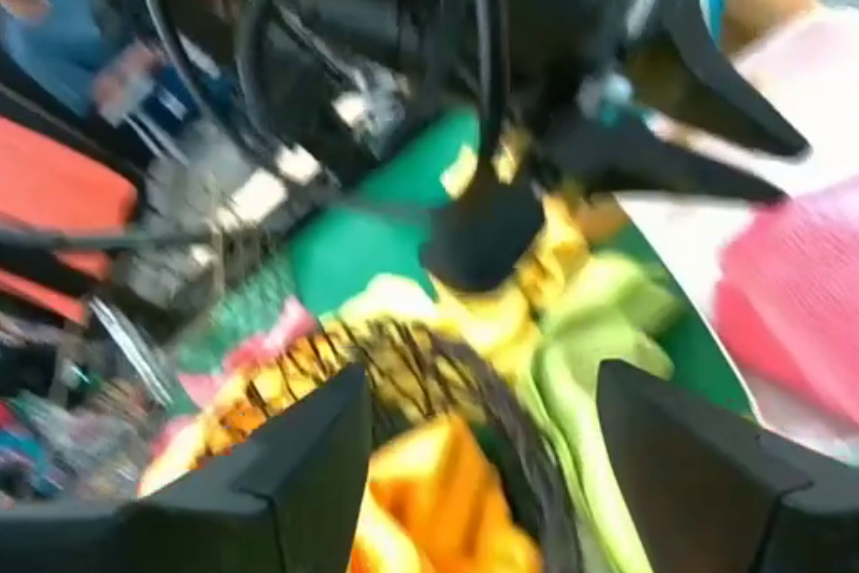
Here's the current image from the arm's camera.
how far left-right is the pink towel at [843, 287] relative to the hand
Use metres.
right 0.142

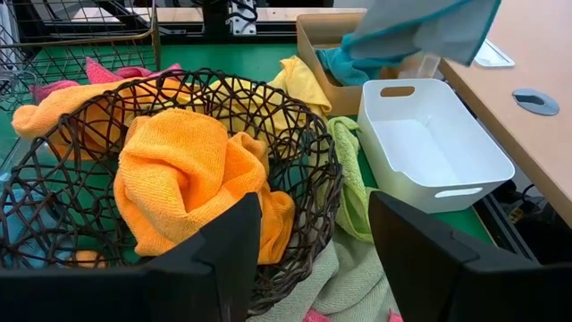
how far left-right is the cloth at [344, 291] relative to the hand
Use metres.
right 0.044

